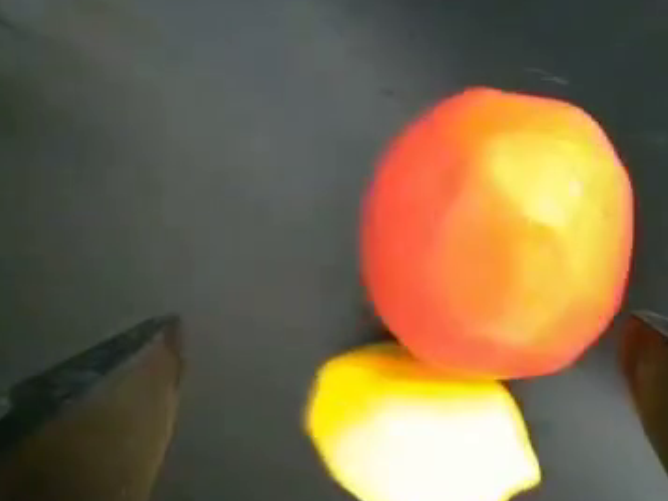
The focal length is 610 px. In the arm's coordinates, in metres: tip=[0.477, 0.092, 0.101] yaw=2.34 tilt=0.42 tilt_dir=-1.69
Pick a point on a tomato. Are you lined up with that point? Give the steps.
Tomato: pixel (496, 214)
Spot straight below the gripper: (442, 301)
Gap right in the image ≈ 0.013 m
Gap up in the image ≈ 0.022 m
Image right, in the arm's axes = (cos(yaw), sin(yaw)) = (cos(2.34), sin(2.34)) = (-0.696, 0.718)
Image up, in the arm's axes = (-sin(yaw), cos(yaw)) = (-0.718, -0.696)
Move = gap right × image right + gap up × image up = 0.013 × (-0.696, 0.718) + 0.022 × (-0.718, -0.696) = (-0.025, -0.006) m
Target = tip + move = (0.477, 0.092) + (-0.025, -0.006) = (0.452, 0.086) m
Length of the move = √((-0.025)² + (-0.006)²) = 0.026 m
Lined up (within 0.02 m)? 0.026 ≥ 0.02, so no
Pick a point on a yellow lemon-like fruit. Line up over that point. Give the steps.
Yellow lemon-like fruit: pixel (416, 430)
Spot straight below the gripper: (442, 301)
Gap right in the image ≈ -0.009 m
Gap up in the image ≈ -0.041 m
Image right, in the arm's axes = (cos(yaw), sin(yaw)) = (cos(2.34), sin(2.34)) = (-0.696, 0.718)
Image up, in the arm's axes = (-sin(yaw), cos(yaw)) = (-0.718, -0.696)
Move = gap right × image right + gap up × image up = -0.009 × (-0.696, 0.718) + (-0.041) × (-0.718, -0.696) = (0.036, 0.022) m
Target = tip + move = (0.477, 0.092) + (0.036, 0.022) = (0.513, 0.114) m
Length of the move = √(0.036² + 0.022²) = 0.042 m
Lined up to begin with (within 0.02 m)? 0.042 ≥ 0.02, so no
